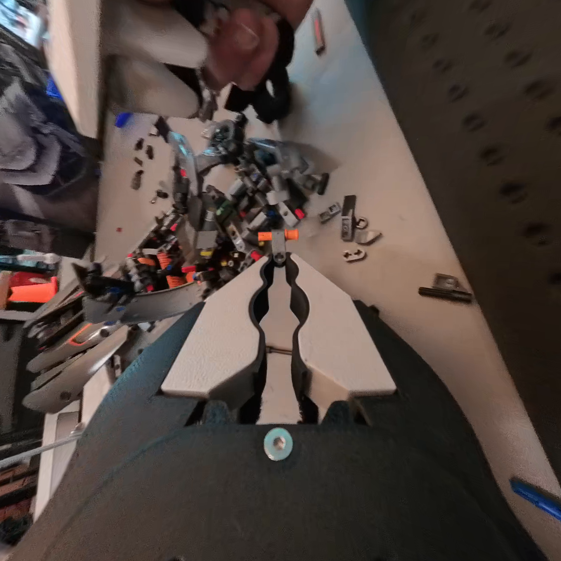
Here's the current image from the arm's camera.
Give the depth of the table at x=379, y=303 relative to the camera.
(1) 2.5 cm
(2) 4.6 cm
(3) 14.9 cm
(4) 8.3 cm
(3)
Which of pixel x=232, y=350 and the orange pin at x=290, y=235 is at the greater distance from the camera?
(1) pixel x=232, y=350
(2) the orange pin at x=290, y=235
(2)
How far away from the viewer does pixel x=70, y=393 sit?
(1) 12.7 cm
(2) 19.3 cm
(2)
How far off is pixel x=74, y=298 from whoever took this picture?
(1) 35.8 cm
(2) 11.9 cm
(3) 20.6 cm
(3)
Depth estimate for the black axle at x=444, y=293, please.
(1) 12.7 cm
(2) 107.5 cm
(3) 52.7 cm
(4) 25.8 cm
(1)
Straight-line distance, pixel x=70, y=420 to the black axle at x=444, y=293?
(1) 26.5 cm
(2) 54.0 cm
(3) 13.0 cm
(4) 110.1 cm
(2)
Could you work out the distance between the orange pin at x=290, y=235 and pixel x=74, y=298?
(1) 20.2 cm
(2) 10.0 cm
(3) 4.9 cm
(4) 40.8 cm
(1)
